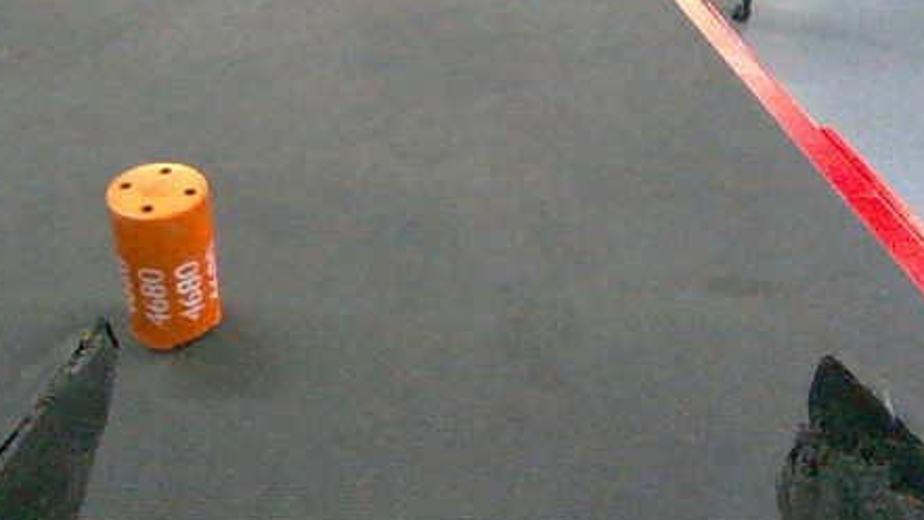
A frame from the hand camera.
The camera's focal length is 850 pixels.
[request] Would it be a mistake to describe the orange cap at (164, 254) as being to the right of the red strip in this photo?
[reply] Yes.
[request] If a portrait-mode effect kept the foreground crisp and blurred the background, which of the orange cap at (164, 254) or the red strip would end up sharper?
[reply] The orange cap.
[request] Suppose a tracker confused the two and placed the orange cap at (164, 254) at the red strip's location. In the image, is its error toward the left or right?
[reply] Right.
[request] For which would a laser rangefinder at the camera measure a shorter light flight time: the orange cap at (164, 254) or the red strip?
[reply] The orange cap.
